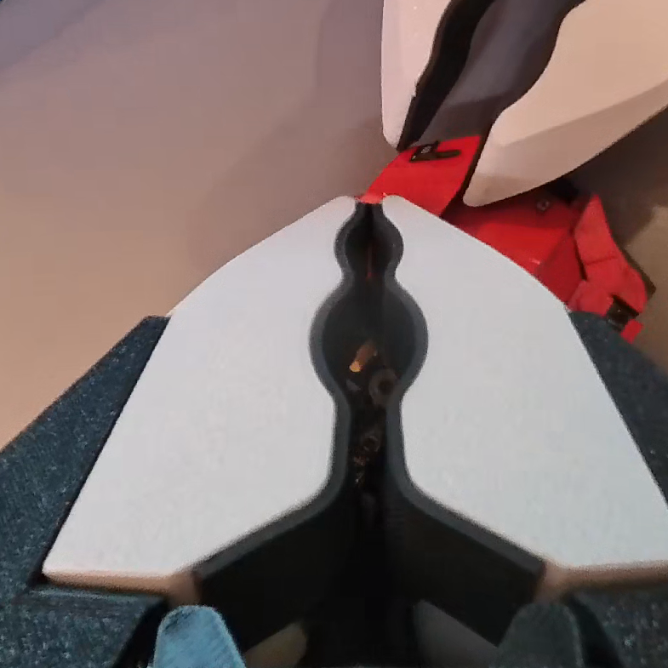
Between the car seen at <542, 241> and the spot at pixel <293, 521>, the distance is 9.3 centimeters.
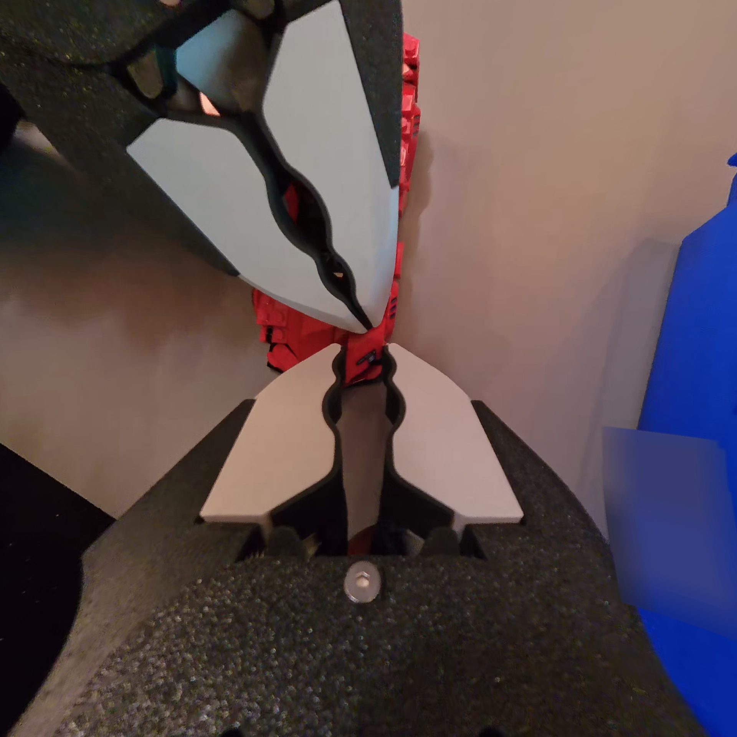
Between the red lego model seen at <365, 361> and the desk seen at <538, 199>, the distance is 12.7 centimeters.
